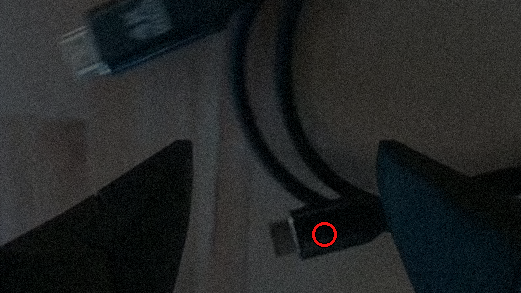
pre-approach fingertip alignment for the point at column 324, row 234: right by 15mm; down by 34mm
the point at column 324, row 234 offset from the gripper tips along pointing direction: 17mm
